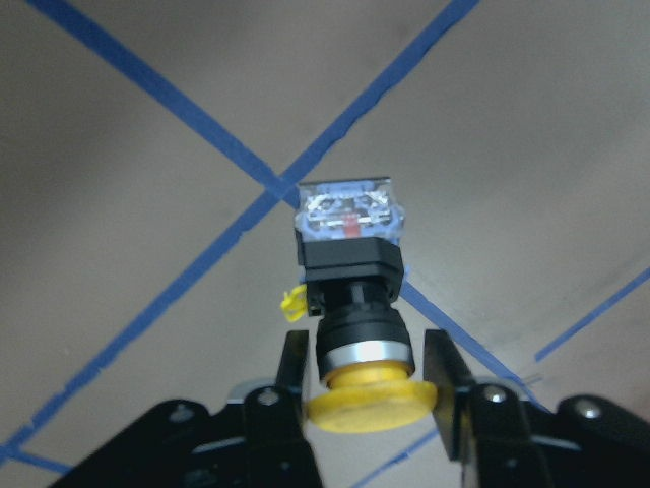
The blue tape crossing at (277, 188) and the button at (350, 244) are 94 mm apart.
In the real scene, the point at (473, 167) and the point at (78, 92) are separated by 192 mm, point to point.
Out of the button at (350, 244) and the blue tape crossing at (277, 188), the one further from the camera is the blue tape crossing.
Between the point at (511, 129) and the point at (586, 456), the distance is 189 mm.
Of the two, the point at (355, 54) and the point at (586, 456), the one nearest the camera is the point at (586, 456).
